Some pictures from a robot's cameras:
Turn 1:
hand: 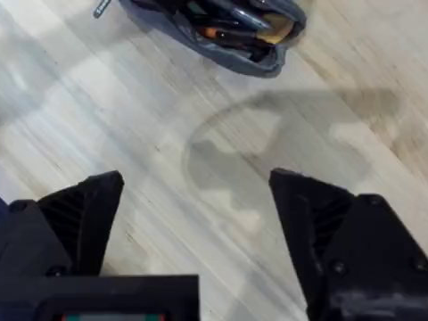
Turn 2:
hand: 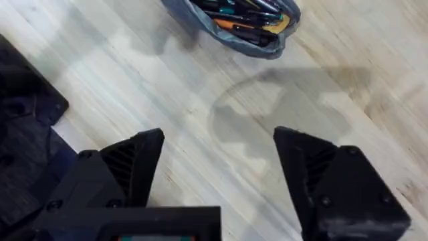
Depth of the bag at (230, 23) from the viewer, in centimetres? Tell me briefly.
About 36.5 centimetres from the camera.
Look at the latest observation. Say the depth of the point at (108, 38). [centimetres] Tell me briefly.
44.6 centimetres, roughly.
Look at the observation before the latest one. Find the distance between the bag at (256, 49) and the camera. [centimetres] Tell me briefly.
Approximately 36.3 centimetres.
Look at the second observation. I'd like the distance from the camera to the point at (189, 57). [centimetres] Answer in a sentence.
Its depth is about 42.6 centimetres.
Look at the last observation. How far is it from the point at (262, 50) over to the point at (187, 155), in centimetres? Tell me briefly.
Close to 24.1 centimetres.
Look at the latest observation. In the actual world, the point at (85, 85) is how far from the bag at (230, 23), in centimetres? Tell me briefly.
Roughly 30.5 centimetres.
